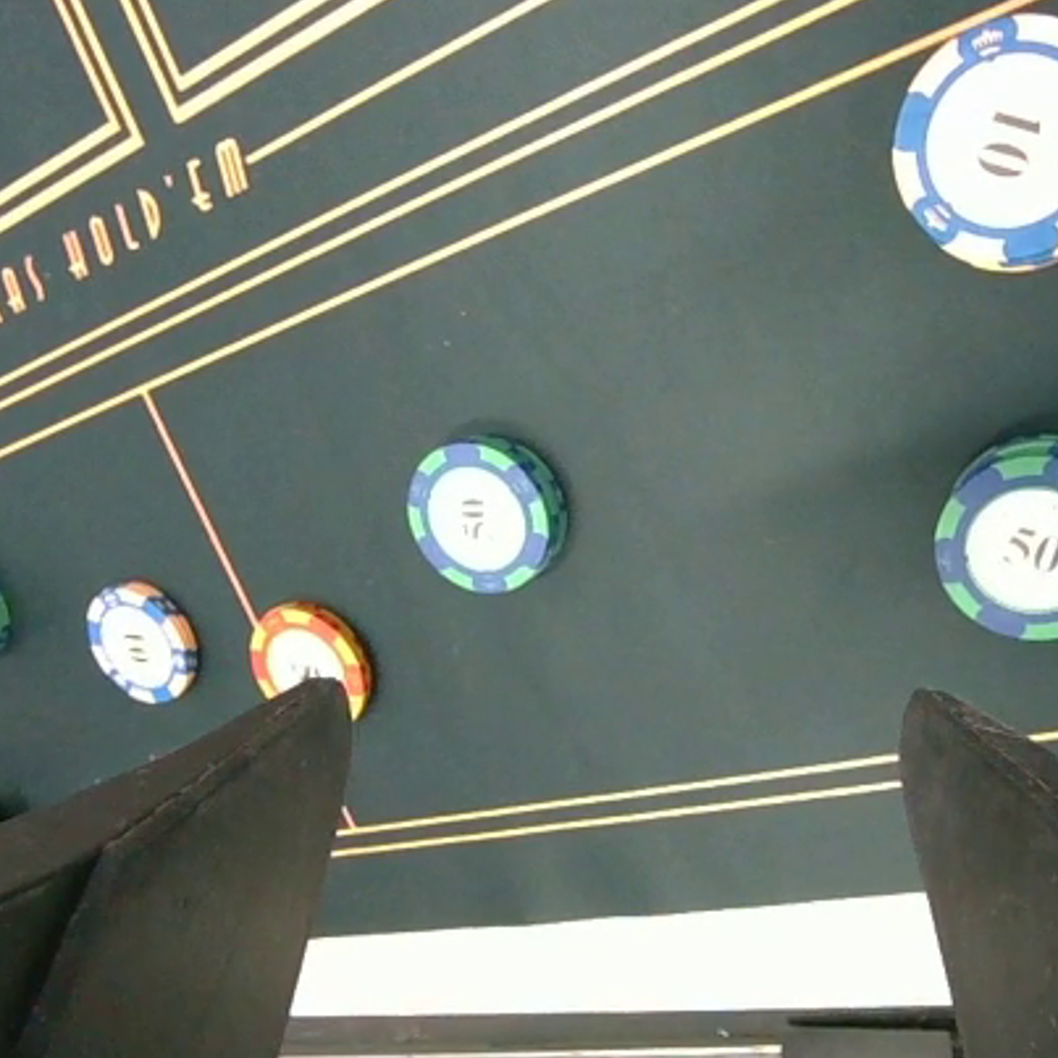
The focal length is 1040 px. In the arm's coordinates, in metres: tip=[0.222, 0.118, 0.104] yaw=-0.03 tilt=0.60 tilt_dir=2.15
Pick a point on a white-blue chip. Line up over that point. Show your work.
White-blue chip: pixel (1014, 153)
Spot straight below the gripper: (793, 495)
Gap right in the image ~ 0.041 m
Gap up in the image ~ 0.073 m
Image right, in the arm's axes = (cos(yaw), sin(yaw)) = (cos(-0.03), sin(-0.03)) = (1.000, -0.030)
Image up, in the arm's axes = (-sin(yaw), cos(yaw)) = (0.030, 1.000)
Move = gap right * image right + gap up * image up = 0.041 * (1.000, -0.030) + 0.073 * (0.030, 1.000) = (0.043, 0.072) m
New position = tip + move = (0.222, 0.118) + (0.043, 0.072) = (0.265, 0.190) m
Length of the move = sqrt(0.043**2 + 0.072**2) = 0.084 m
Already lined up (within 0.02 m)? 0.084 >= 0.02, so no
